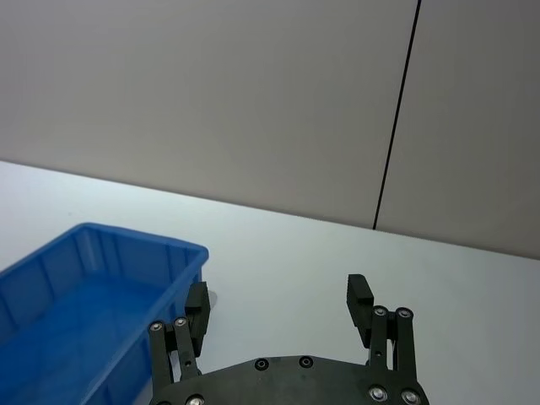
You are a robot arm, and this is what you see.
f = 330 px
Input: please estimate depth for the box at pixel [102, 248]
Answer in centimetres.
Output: 41.2 cm
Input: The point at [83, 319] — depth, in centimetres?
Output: 36.3 cm
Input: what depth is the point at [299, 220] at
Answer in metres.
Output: 0.579 m
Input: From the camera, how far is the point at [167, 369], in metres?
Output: 0.118 m
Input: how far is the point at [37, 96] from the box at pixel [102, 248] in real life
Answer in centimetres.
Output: 46.0 cm
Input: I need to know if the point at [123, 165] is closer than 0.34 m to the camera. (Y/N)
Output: N
